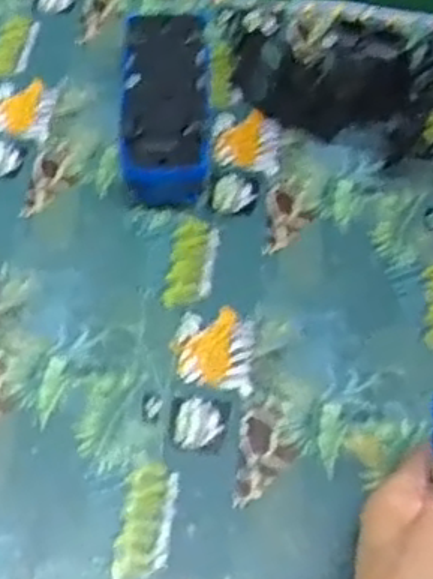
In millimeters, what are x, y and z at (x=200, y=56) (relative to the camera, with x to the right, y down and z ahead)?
(-10, -141, 562)

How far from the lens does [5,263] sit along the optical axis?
1.710 feet

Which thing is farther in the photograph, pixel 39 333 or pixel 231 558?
pixel 39 333

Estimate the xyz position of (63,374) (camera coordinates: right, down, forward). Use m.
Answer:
(-0.079, 0.043, 0.486)

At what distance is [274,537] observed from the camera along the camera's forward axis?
1.482 ft

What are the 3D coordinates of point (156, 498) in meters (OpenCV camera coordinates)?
(-0.029, 0.098, 0.456)

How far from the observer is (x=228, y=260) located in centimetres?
53.1

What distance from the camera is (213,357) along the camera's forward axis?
499 millimetres

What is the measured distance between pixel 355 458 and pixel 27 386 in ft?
0.547

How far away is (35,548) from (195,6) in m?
0.379

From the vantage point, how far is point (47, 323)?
0.502m

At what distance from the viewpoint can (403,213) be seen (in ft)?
1.848

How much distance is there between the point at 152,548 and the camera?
44.3cm

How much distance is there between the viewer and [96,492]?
1.486ft

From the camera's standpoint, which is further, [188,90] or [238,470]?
[188,90]

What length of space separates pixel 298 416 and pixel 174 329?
7.9 cm

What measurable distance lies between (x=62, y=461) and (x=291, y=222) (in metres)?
0.192

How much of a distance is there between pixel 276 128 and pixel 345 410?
194 mm

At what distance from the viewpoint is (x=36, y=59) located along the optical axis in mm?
605

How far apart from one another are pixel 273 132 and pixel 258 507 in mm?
240
